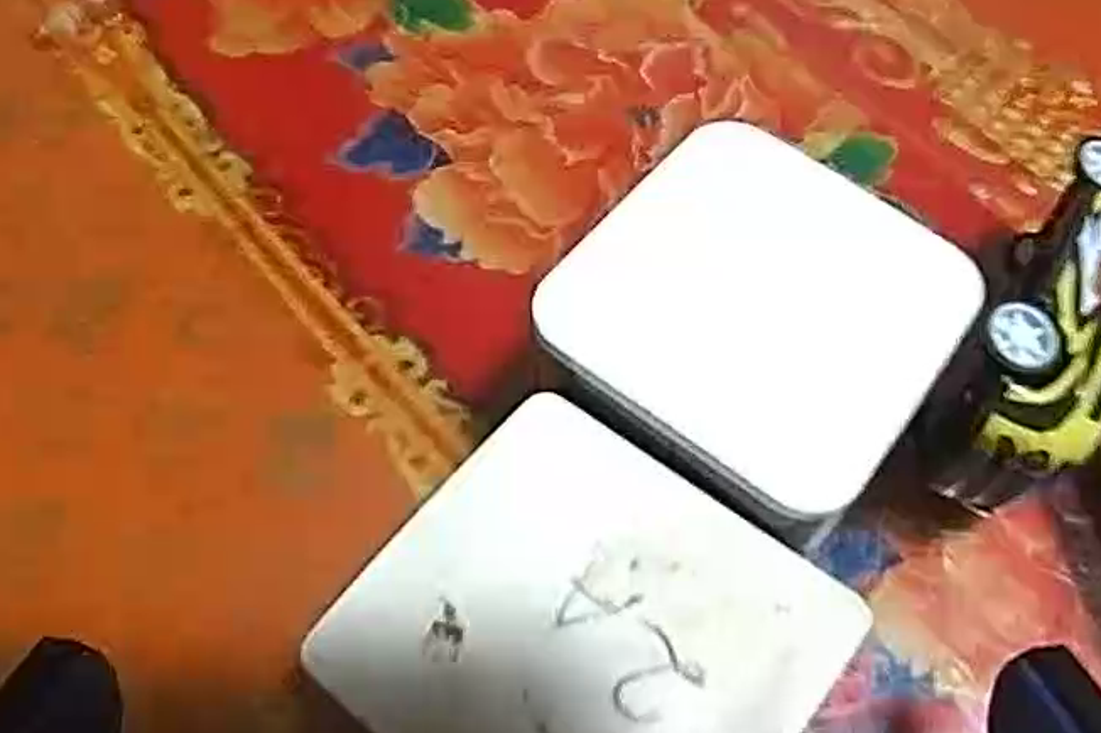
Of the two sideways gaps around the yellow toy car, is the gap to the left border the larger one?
yes
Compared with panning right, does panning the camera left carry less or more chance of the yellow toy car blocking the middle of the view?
less
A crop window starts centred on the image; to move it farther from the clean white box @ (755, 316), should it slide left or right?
left
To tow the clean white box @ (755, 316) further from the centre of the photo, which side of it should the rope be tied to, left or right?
right
